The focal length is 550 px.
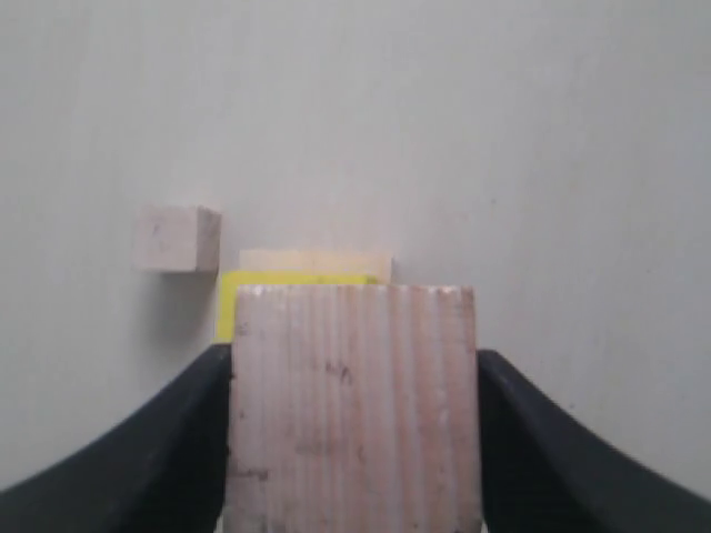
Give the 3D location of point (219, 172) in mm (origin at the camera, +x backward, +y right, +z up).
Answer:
(-369, -90, 47)

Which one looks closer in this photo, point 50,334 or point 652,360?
point 652,360

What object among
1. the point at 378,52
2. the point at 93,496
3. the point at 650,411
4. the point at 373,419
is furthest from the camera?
the point at 378,52

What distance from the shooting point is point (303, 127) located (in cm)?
36.4

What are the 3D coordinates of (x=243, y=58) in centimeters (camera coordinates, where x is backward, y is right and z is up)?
(-37.3, -7.4, 12.4)

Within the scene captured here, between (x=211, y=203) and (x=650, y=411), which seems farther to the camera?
(x=211, y=203)

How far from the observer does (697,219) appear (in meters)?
0.328

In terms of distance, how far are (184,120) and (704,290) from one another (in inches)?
13.52

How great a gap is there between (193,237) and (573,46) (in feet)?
0.860

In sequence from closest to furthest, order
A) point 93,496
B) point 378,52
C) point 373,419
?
point 93,496
point 373,419
point 378,52

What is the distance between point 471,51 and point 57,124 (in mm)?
288

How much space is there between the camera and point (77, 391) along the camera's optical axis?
14.50 inches

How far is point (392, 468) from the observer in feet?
0.238

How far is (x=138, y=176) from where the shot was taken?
1.233ft

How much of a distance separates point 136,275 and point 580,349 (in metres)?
0.288

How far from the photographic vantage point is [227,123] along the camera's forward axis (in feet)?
1.216

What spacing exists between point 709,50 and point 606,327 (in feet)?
0.587

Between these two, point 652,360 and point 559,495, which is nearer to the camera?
point 559,495

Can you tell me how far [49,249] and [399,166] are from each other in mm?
246

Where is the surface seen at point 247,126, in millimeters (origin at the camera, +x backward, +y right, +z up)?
(-369, -71, 78)

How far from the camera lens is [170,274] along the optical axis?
36.7 cm

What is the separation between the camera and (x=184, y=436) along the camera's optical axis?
8.2 centimetres

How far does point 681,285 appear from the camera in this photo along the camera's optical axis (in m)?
0.326
